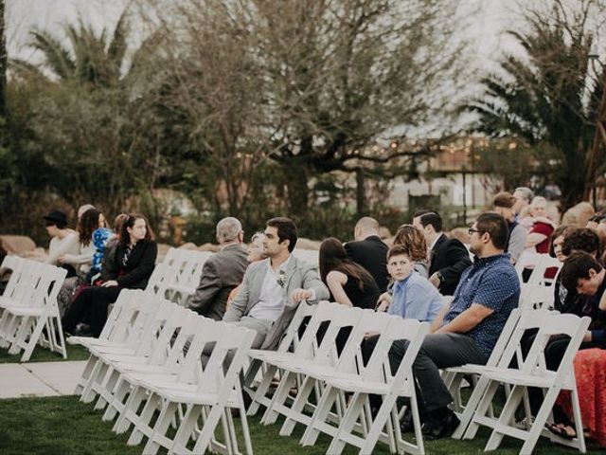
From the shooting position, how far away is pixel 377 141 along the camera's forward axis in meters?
28.1

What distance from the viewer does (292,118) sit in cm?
2538

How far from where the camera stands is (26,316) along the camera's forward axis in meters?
12.7

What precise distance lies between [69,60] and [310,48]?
29.0 ft

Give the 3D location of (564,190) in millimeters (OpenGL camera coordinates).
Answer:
(6415, 916, -29656)

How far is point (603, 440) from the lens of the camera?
767 centimetres

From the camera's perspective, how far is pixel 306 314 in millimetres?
8961

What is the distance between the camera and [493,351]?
800cm

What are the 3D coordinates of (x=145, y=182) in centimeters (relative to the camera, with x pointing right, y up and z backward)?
(-362, 103, -2778)

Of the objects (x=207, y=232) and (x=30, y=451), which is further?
(x=207, y=232)

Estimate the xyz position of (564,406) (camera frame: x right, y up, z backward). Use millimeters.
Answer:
(1706, -1163, -7887)

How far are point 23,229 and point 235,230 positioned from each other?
17.0 metres

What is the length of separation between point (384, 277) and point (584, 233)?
2.45 metres

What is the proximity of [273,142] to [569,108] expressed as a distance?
7248 millimetres

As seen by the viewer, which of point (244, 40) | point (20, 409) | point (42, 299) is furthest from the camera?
point (244, 40)

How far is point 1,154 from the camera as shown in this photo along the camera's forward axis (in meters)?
25.7

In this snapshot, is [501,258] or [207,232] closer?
[501,258]

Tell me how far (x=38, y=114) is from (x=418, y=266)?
739 inches

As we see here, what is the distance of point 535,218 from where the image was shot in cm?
1330

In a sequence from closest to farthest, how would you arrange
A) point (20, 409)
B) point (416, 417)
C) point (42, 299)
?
point (416, 417) → point (20, 409) → point (42, 299)

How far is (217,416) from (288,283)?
261cm

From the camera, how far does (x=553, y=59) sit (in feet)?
81.1

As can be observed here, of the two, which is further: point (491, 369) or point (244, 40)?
point (244, 40)
